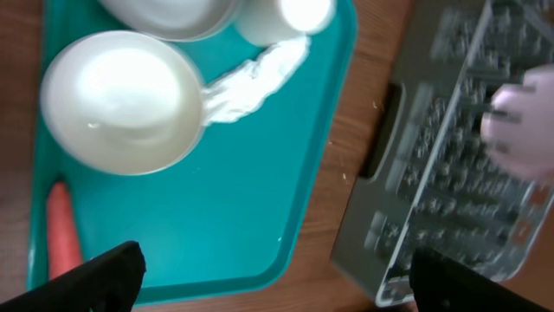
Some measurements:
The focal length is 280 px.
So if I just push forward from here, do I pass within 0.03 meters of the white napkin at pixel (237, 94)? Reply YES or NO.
NO
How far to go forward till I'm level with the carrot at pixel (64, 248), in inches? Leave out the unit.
5.0
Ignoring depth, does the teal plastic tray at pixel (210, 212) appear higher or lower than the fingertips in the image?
higher
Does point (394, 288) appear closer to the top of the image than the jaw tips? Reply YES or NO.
NO
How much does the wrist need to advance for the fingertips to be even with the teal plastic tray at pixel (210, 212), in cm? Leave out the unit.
21.2
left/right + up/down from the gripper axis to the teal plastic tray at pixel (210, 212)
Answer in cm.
left 8.3, down 14.5
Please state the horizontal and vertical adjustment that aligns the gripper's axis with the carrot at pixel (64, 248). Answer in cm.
left 20.3, down 12.3
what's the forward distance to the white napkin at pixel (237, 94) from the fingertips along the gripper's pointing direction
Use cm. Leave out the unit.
23.1
